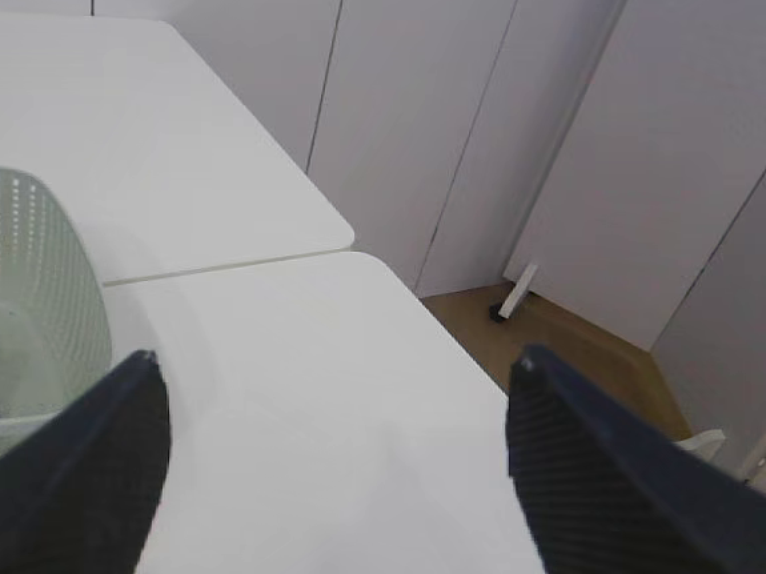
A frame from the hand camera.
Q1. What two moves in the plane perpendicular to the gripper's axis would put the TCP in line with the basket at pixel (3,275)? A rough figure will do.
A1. The in-plane displacement from the gripper axis to the basket at pixel (3,275) amounts to 0.21 m left and 0.13 m down.

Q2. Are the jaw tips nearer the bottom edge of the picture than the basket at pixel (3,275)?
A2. Yes.

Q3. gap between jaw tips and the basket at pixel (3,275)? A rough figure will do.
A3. Measured from the fingertips, the basket is 0.38 m away.

